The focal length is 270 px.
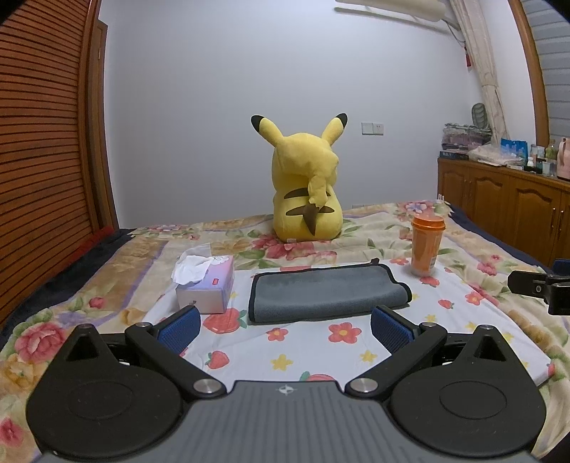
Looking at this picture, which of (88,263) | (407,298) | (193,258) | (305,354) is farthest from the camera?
(88,263)

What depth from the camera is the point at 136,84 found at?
1.43 m

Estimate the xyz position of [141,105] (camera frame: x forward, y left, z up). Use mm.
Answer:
(1496, 1047, 1011)

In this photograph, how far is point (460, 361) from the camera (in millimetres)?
62

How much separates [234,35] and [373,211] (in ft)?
5.08

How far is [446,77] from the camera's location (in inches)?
61.11

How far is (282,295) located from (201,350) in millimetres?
193

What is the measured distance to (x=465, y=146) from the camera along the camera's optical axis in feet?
4.93

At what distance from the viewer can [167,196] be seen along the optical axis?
1.76 metres

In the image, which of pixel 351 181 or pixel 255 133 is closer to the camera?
pixel 255 133

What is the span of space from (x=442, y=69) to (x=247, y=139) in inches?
67.44

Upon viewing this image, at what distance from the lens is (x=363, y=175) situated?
184.3cm

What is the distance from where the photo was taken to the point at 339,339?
0.39 meters

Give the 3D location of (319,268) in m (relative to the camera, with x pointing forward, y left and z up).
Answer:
(0.619, -0.073, -0.052)

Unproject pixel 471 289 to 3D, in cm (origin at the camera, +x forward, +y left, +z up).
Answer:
(47.8, -40.6, -9.6)

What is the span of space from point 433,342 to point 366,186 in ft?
6.34

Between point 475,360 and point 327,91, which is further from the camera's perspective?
point 327,91

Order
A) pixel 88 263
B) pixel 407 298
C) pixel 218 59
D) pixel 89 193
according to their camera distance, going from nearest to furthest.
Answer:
pixel 407 298
pixel 88 263
pixel 89 193
pixel 218 59

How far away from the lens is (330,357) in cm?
35.5

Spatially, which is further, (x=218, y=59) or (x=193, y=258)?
(x=218, y=59)

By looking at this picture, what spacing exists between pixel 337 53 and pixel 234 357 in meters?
1.97

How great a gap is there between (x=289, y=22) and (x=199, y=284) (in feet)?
6.26

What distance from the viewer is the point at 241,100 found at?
5.188ft
